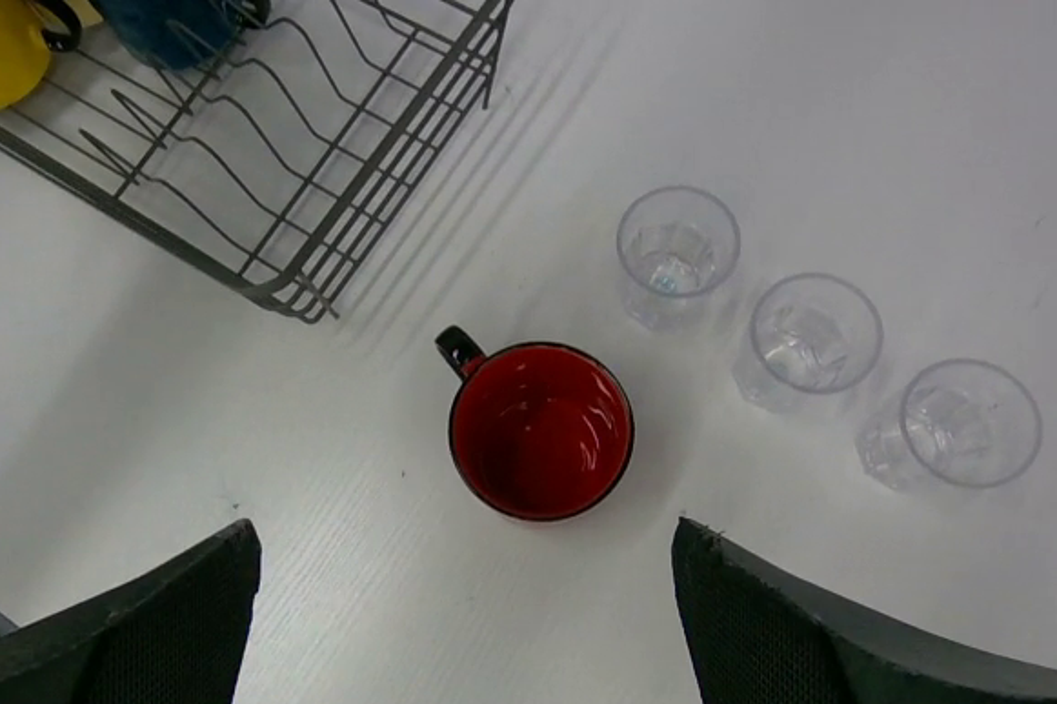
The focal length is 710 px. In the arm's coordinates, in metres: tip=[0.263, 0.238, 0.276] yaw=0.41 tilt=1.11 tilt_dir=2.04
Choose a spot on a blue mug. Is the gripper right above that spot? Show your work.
Blue mug: pixel (173, 35)
Going straight down, the gripper lands at: (519, 584)
Error right in the image ~ -0.210 m
Error up in the image ~ 0.342 m
Image right, in the arm's axes = (cos(yaw), sin(yaw)) = (cos(0.41), sin(0.41)) = (0.917, 0.399)
Image up, in the arm's axes = (-sin(yaw), cos(yaw)) = (-0.399, 0.917)
Move = error right * image right + error up * image up = -0.210 * (0.917, 0.399) + 0.342 * (-0.399, 0.917) = (-0.329, 0.230) m
Target = tip + move = (0.263, 0.238) + (-0.329, 0.230) = (-0.066, 0.468) m
Distance to move = sqrt((-0.329)**2 + 0.230**2) = 0.401 m
Lined up (within 0.02 m)? 0.401 >= 0.02, so no
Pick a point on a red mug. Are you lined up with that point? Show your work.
Red mug: pixel (541, 417)
Going straight down, the gripper lands at: (519, 584)
Error right in the image ~ 0.015 m
Error up in the image ~ 0.097 m
Image right, in the arm's axes = (cos(yaw), sin(yaw)) = (cos(0.41), sin(0.41)) = (0.917, 0.399)
Image up, in the arm's axes = (-sin(yaw), cos(yaw)) = (-0.399, 0.917)
Move = error right * image right + error up * image up = 0.015 * (0.917, 0.399) + 0.097 * (-0.399, 0.917) = (-0.025, 0.095) m
Target = tip + move = (0.263, 0.238) + (-0.025, 0.095) = (0.238, 0.333) m
Distance to move = sqrt((-0.025)**2 + 0.095**2) = 0.098 m
Lined up (within 0.02 m)? 0.098 >= 0.02, so no
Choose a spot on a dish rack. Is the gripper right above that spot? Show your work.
Dish rack: pixel (266, 162)
Going straight down, the gripper lands at: (519, 584)
Error right in the image ~ -0.166 m
Error up in the image ~ 0.281 m
Image right, in the arm's axes = (cos(yaw), sin(yaw)) = (cos(0.41), sin(0.41)) = (0.917, 0.399)
Image up, in the arm's axes = (-sin(yaw), cos(yaw)) = (-0.399, 0.917)
Move = error right * image right + error up * image up = -0.166 * (0.917, 0.399) + 0.281 * (-0.399, 0.917) = (-0.264, 0.191) m
Target = tip + move = (0.263, 0.238) + (-0.264, 0.191) = (-0.001, 0.429) m
Distance to move = sqrt((-0.264)**2 + 0.191**2) = 0.326 m
Lined up (within 0.02 m)? 0.326 >= 0.02, so no
